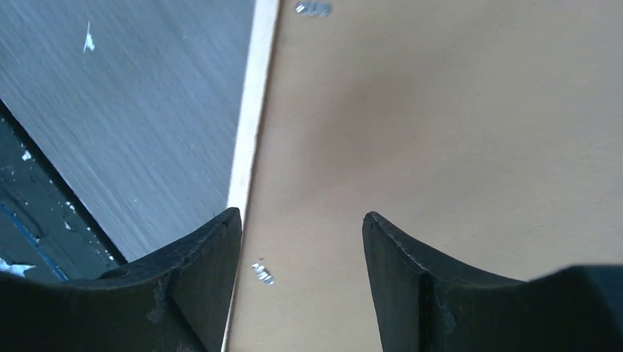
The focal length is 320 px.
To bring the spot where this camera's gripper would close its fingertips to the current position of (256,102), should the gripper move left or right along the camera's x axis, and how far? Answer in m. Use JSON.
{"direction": "left", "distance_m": 0.034}

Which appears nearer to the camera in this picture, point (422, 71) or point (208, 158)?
point (422, 71)

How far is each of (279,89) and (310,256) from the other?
0.13 meters

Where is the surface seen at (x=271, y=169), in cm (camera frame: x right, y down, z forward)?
(-2.8, -0.8, 24.4)

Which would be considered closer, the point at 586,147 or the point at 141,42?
the point at 586,147

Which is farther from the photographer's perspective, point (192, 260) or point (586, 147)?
point (586, 147)

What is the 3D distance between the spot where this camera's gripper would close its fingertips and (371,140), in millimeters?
103

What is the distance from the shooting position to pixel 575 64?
7.77 inches

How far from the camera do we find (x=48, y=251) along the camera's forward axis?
29.9cm

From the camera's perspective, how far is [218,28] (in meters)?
0.23

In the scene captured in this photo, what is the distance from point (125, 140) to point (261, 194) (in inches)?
4.82

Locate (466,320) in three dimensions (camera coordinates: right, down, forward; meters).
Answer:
(0.028, 0.025, 0.055)

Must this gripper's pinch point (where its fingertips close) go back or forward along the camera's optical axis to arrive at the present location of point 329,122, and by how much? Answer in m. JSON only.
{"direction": "forward", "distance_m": 0.079}

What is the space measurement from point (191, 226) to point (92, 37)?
166mm

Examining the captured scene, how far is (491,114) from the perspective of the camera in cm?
21.2

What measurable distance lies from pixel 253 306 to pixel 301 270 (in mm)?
63

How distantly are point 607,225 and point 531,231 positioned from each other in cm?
4.9

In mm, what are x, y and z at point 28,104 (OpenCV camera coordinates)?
(-234, -63, 263)

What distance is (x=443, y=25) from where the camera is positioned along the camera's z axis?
0.662 feet

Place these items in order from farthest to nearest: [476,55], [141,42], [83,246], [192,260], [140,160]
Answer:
[83,246], [140,160], [141,42], [476,55], [192,260]

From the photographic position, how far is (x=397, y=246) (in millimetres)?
99

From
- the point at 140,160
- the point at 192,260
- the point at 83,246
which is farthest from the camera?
the point at 83,246

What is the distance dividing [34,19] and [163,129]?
0.417ft

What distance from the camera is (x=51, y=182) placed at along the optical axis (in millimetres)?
279

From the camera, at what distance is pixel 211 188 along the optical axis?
0.26 m

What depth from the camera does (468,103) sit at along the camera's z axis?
21.2 centimetres

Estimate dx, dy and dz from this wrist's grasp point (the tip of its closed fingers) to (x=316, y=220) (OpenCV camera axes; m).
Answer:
(0.010, 0.014, 0.100)
